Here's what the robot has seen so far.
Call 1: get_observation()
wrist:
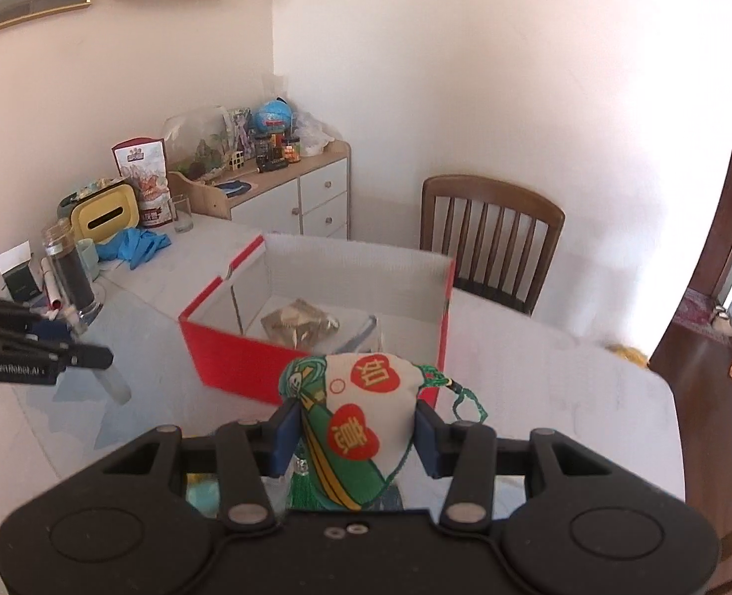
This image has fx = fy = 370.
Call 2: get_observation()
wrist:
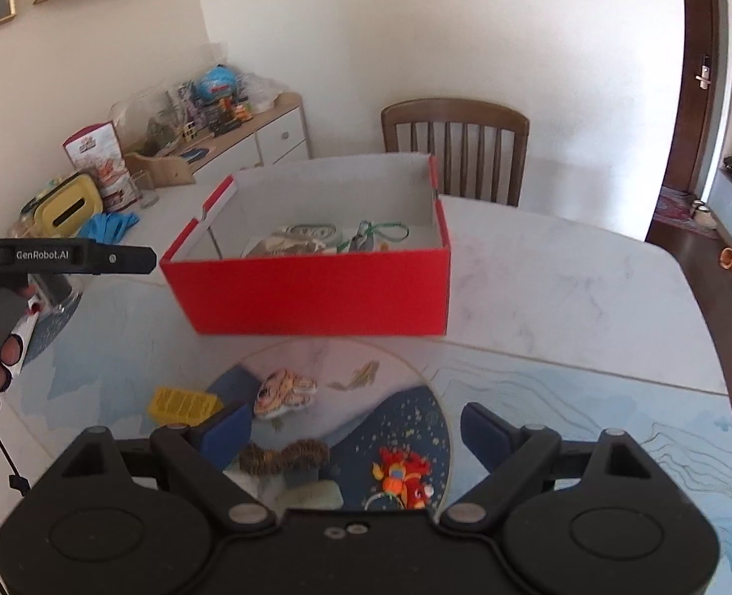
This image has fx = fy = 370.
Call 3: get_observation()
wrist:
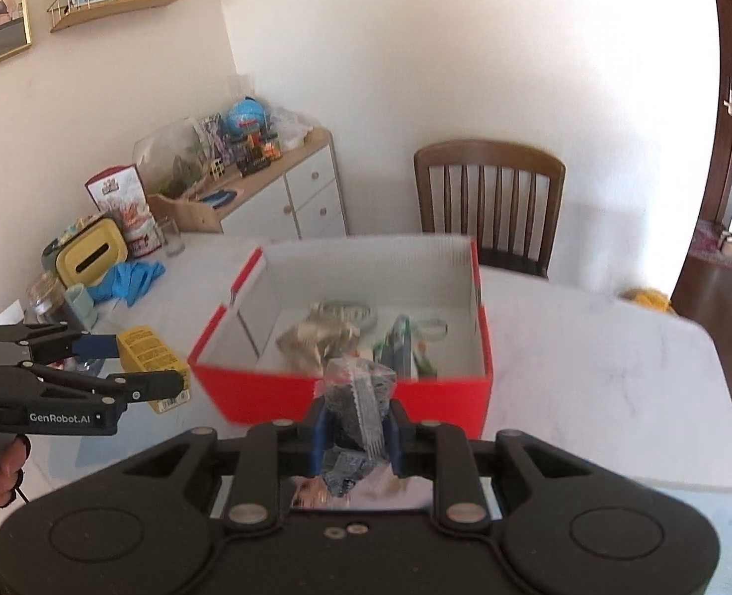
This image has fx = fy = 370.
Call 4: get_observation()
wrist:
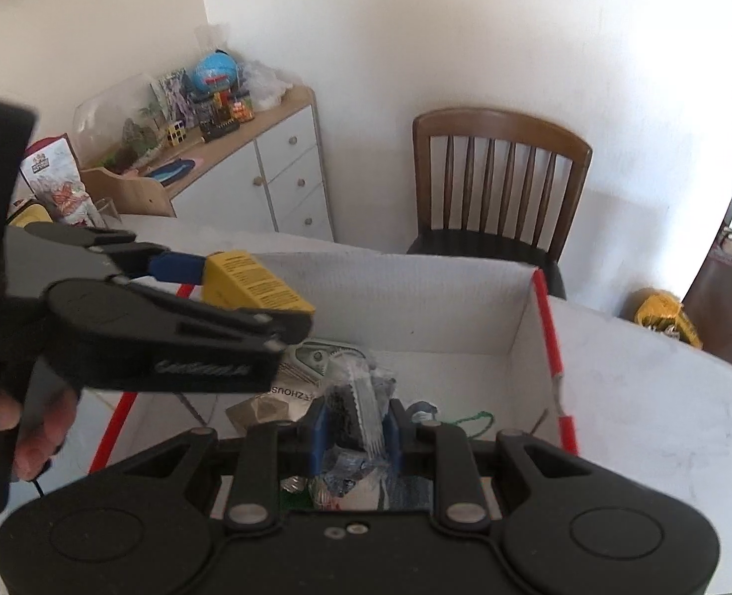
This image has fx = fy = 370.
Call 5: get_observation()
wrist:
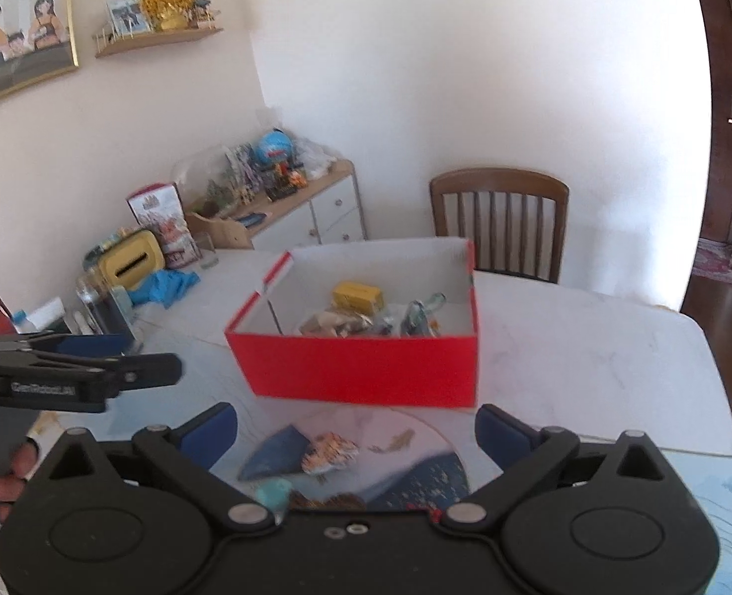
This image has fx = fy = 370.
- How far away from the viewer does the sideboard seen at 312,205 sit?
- 1150 mm
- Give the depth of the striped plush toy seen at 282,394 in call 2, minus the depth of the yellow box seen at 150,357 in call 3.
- 89 mm
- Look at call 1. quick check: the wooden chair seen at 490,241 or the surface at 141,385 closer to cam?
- The surface at 141,385
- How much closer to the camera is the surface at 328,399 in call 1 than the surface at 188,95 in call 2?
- 917 mm
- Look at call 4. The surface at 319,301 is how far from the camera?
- 312 mm
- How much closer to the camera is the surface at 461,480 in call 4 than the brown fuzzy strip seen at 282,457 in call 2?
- 171 mm
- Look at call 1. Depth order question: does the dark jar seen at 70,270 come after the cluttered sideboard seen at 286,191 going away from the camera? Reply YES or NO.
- NO
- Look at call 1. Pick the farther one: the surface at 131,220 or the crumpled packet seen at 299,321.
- The surface at 131,220
